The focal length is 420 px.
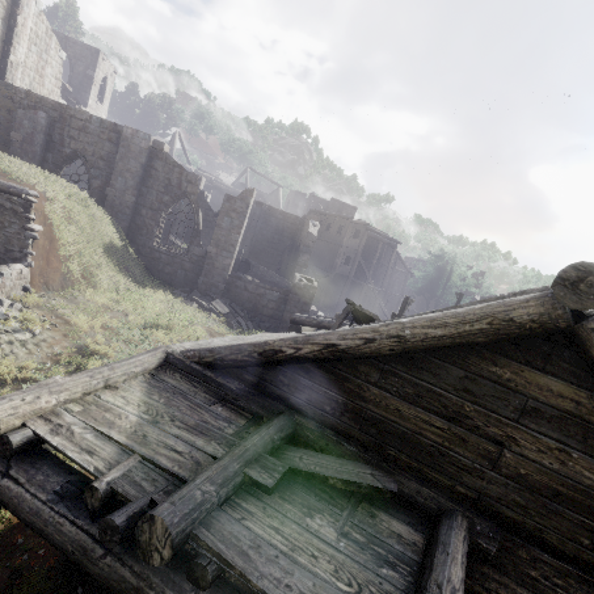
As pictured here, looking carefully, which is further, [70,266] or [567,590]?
[70,266]

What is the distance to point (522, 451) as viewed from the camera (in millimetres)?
4186

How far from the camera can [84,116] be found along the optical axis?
21046 mm

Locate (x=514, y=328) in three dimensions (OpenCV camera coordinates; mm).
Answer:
(2129, 314, 4011)

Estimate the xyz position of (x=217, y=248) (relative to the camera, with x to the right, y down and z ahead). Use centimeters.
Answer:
(-407, -243, 2202)

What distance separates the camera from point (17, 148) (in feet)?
68.4

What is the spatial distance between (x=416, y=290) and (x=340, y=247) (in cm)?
2252

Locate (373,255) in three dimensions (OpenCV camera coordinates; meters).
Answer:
(8.64, -4.60, 47.52)

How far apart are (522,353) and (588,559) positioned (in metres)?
2.18

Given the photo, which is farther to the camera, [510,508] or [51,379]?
[51,379]

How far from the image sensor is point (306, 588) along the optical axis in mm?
3189

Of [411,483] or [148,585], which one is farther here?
[411,483]

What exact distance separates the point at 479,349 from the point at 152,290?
17.0m

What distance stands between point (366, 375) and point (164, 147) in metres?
19.9

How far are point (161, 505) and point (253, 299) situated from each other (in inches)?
765

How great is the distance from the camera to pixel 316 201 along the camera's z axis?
65.0 meters

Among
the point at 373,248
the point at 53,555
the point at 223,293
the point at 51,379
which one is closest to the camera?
the point at 51,379

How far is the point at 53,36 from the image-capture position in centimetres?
2881

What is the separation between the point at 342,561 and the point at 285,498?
84 cm

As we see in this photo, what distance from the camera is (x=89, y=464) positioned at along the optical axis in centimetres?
395

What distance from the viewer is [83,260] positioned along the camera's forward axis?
15.7 metres

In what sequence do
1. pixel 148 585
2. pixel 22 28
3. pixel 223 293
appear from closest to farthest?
pixel 148 585
pixel 223 293
pixel 22 28

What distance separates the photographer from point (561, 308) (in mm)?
3808
